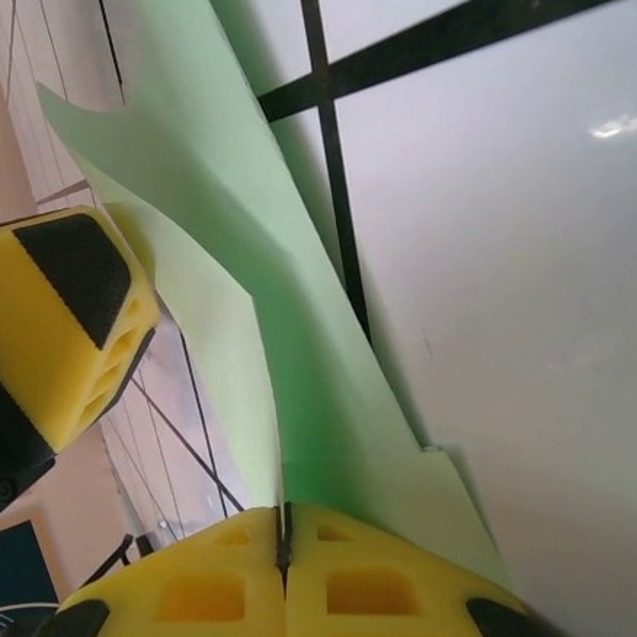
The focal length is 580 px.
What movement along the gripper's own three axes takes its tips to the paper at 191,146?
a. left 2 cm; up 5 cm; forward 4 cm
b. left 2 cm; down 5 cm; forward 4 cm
a.
